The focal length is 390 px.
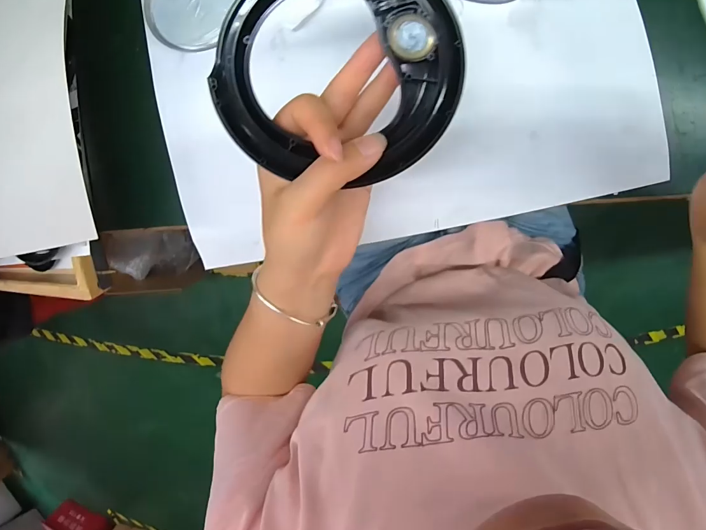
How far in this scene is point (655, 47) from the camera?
241mm

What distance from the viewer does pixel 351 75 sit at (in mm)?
199

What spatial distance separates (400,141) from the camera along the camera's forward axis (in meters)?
0.20

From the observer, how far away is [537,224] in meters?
0.44

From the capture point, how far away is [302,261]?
0.760ft

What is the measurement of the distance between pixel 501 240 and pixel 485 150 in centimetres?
11.9

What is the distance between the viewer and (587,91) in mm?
268

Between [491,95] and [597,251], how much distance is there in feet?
3.02

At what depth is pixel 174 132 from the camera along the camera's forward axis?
33.5cm

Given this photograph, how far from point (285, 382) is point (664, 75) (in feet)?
1.49

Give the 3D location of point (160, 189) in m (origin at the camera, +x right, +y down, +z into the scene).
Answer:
(-0.199, -0.074, 0.365)

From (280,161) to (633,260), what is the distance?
1.26 meters

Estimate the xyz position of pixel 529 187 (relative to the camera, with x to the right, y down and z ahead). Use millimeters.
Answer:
(151, -63, 307)

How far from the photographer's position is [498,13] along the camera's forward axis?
258 mm

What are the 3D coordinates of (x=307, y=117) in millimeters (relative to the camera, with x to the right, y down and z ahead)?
(-23, -73, 184)

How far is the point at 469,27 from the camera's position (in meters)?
0.27
